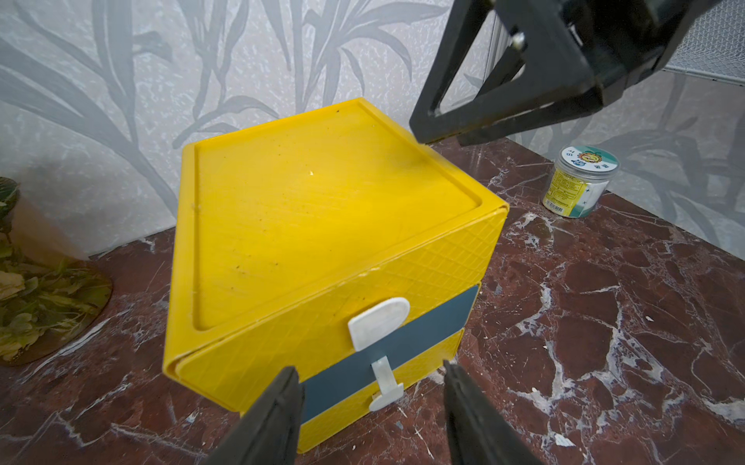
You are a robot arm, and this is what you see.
The yellow case near (x=330, y=218): how far in front of the fingers, along the direction the hand points?
a: 0.08 m b: 0.05 m
a

In this wrist-cam shot, should you move up or down to point straight at the yellow case near (x=330, y=218)?
a: up b: down
a

Right or left: which way to slide the gripper toward the yellow case near (x=330, y=218)?
a: left b: right
a

